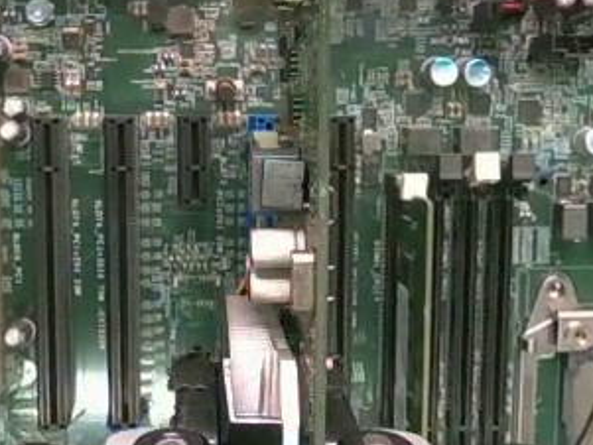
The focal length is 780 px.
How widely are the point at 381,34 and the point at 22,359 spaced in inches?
5.51

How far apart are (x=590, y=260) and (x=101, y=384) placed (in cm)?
15.0

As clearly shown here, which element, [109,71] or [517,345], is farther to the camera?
[517,345]

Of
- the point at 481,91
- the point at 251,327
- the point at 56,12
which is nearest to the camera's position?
the point at 251,327

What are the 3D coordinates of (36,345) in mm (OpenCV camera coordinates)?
(-75, 36, 222)

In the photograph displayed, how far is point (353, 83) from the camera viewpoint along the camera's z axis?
0.22 metres

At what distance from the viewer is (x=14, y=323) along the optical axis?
21.6cm

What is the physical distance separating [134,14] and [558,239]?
141mm

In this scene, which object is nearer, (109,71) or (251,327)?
(251,327)

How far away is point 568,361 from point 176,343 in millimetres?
116

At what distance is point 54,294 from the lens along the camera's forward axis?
220mm

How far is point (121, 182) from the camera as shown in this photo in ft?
0.71

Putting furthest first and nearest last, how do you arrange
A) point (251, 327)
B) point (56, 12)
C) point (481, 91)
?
1. point (481, 91)
2. point (56, 12)
3. point (251, 327)

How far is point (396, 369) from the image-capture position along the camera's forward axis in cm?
23.7

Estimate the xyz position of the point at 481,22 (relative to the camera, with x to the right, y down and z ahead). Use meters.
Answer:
(0.052, -0.057, 0.223)

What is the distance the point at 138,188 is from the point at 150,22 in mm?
47

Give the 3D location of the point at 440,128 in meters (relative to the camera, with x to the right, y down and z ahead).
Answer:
(0.041, -0.027, 0.226)

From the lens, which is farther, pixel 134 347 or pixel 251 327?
pixel 134 347

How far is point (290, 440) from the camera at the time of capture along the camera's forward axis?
0.389ft

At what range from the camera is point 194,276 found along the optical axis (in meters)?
0.23

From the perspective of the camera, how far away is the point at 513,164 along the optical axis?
21.6 centimetres

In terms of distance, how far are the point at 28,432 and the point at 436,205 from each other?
0.14m

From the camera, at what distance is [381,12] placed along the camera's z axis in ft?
0.73
